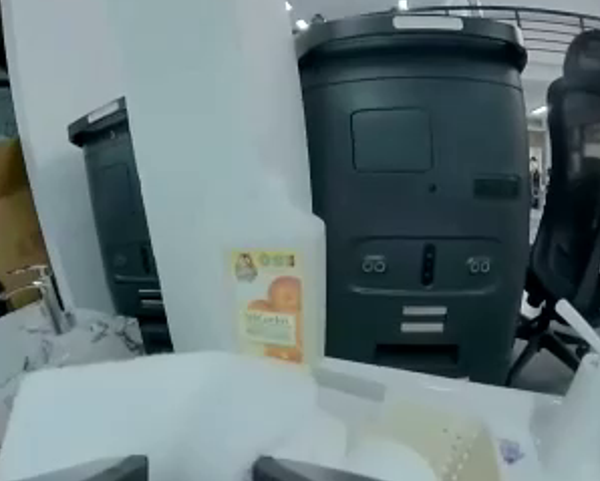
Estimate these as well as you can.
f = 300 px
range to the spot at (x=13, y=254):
0.92 metres.
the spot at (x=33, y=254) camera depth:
1.01 metres.
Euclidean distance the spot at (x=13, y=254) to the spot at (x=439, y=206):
1.50 metres.
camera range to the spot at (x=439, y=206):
0.67 metres.
